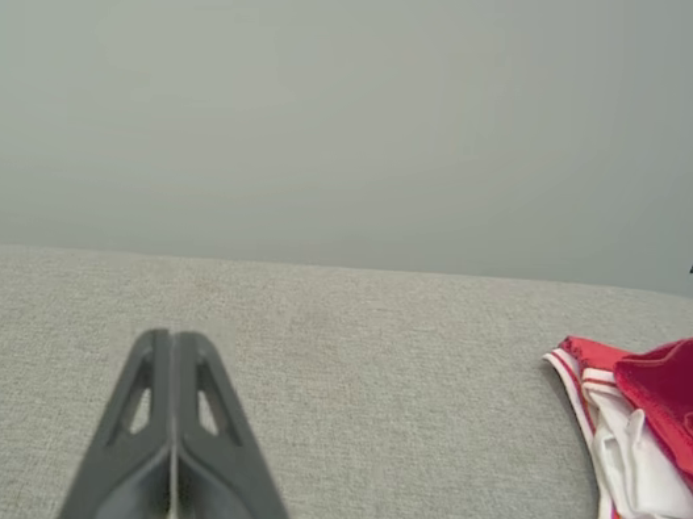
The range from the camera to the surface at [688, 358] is 33 centimetres.
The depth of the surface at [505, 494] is 30 centimetres.
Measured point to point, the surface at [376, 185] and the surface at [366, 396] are 38 centimetres apart.
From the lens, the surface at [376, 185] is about 69 centimetres away.
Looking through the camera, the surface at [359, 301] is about 44 centimetres away.
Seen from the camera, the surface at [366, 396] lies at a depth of 34 centimetres.
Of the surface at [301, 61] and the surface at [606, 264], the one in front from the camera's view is the surface at [301, 61].
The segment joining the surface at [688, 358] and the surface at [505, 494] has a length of 10 centimetres.
